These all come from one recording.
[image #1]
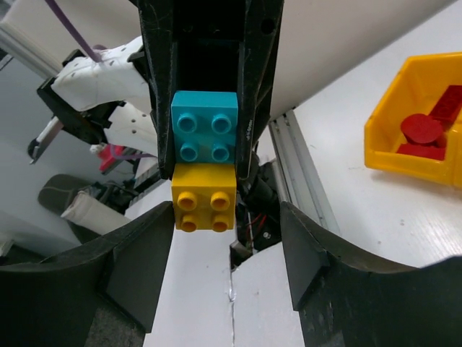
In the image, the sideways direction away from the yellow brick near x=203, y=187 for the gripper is right.
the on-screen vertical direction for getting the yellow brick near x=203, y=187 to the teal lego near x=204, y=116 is up
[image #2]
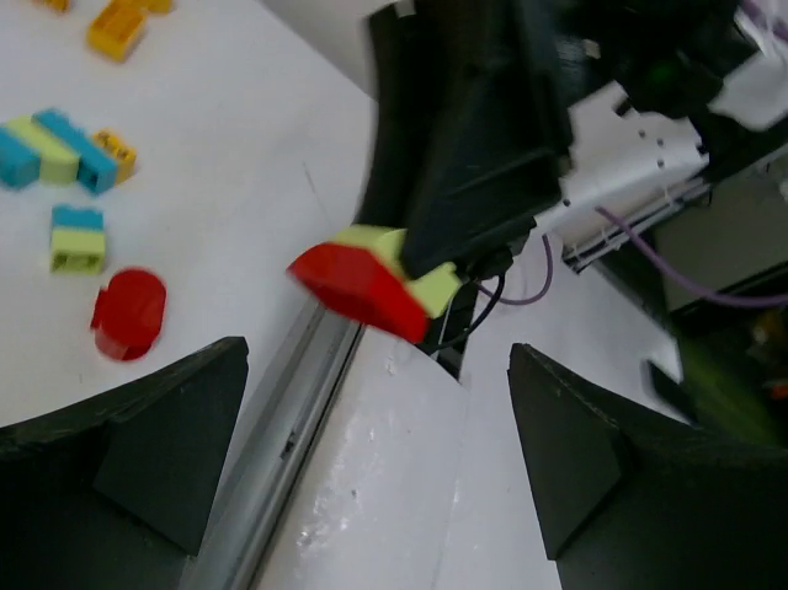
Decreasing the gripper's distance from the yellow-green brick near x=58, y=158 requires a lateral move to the left.
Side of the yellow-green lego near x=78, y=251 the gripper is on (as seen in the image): right
